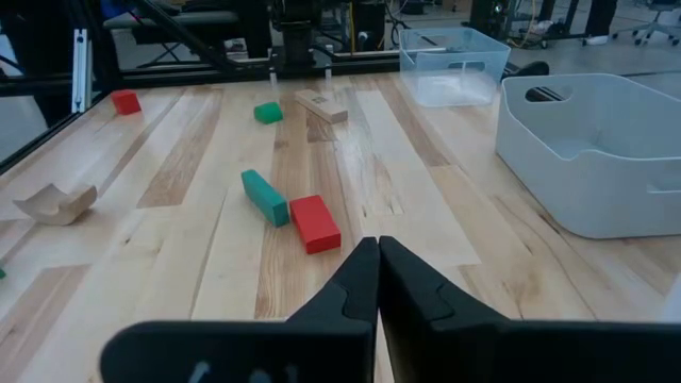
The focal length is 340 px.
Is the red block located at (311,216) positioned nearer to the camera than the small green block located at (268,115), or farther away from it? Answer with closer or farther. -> closer
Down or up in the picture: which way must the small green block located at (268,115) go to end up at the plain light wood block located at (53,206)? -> down
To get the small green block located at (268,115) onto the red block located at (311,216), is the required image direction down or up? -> down
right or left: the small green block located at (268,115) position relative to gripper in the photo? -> left
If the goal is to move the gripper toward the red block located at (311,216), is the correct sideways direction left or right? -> left
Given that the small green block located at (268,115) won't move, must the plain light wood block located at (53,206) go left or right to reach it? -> right
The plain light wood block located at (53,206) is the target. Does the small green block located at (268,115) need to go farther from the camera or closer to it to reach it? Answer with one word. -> closer
